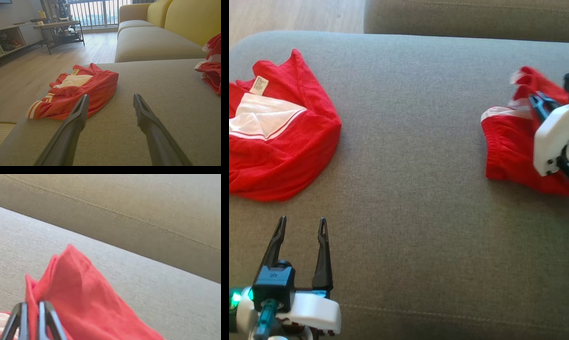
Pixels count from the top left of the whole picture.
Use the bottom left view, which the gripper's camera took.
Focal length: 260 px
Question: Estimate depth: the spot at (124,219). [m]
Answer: 0.494

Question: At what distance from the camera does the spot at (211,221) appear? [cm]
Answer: 51.4

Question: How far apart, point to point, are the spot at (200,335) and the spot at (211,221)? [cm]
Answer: 29.6

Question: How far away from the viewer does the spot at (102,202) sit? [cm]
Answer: 49.3

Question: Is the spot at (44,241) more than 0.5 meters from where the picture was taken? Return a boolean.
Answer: False

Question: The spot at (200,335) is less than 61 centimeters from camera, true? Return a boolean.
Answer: True

